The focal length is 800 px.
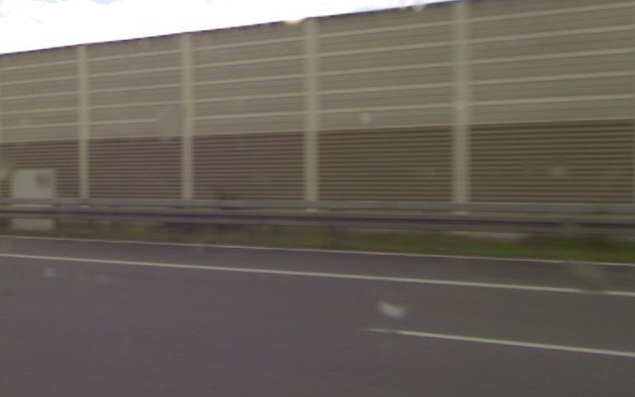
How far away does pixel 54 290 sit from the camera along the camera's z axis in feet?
34.6

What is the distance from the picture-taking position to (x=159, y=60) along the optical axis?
960 inches

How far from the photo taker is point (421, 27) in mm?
21402

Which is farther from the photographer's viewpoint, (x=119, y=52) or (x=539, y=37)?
(x=119, y=52)

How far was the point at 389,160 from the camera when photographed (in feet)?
71.1

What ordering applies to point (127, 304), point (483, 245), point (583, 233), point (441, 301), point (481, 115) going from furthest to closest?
point (481, 115) → point (483, 245) → point (583, 233) → point (441, 301) → point (127, 304)

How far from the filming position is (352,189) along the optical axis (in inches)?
871

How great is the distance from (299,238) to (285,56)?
5.95 m

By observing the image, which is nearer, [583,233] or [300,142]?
[583,233]

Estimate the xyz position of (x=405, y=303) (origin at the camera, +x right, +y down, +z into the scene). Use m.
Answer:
(1.01, 1.20, 10.05)

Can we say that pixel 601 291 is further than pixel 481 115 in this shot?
No

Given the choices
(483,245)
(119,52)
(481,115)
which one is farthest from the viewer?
(119,52)

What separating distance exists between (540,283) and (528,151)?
883 centimetres

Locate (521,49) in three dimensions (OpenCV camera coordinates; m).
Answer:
(4.81, -3.47, 20.49)

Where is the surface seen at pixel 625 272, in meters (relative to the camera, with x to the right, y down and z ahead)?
(4.69, 1.09, 13.63)

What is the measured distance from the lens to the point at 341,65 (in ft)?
73.0

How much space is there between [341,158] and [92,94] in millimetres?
8835

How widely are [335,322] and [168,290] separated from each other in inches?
119

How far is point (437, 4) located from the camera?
21035mm

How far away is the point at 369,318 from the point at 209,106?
15.8 m

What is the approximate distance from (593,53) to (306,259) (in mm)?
9188

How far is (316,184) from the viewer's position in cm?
2255

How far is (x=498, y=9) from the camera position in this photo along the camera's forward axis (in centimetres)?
2064
